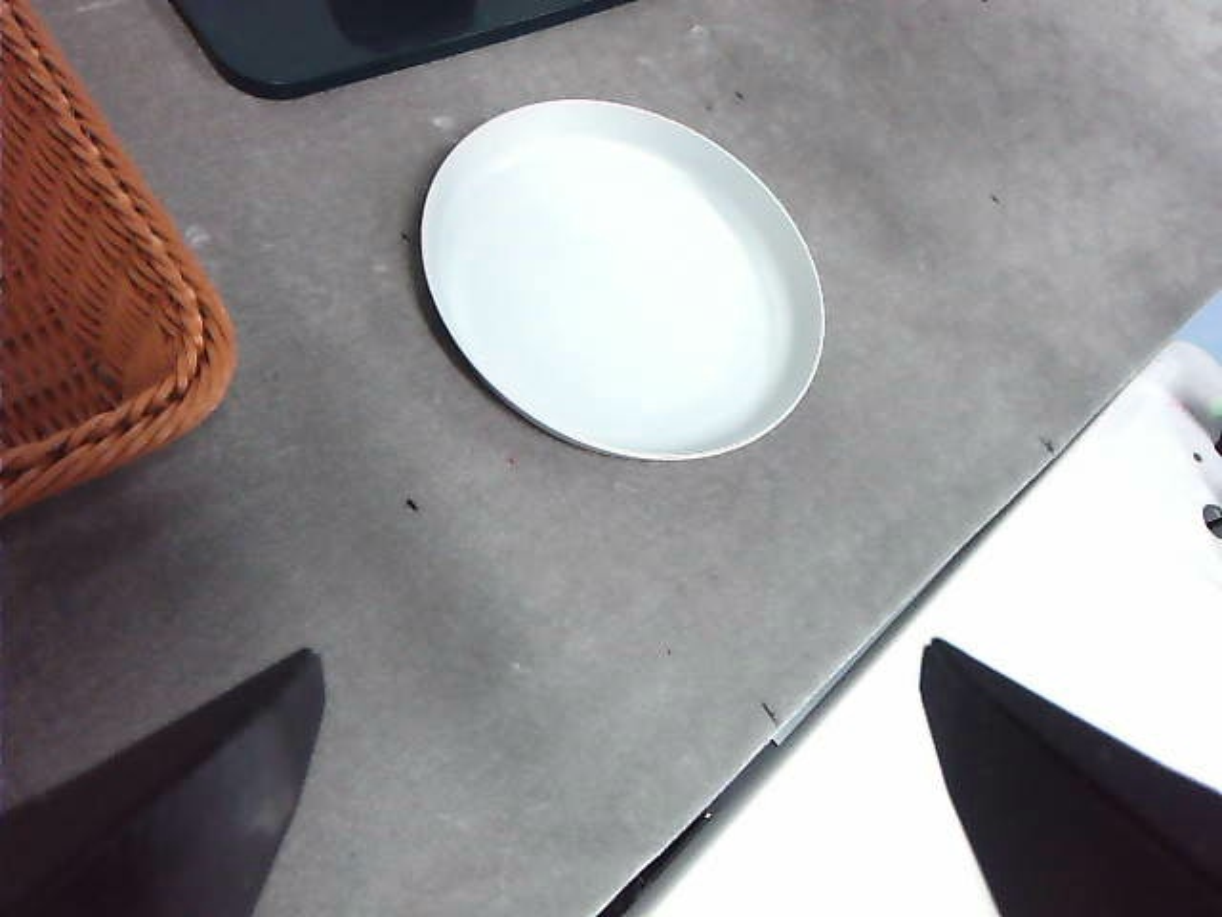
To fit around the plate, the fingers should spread 0.187m.
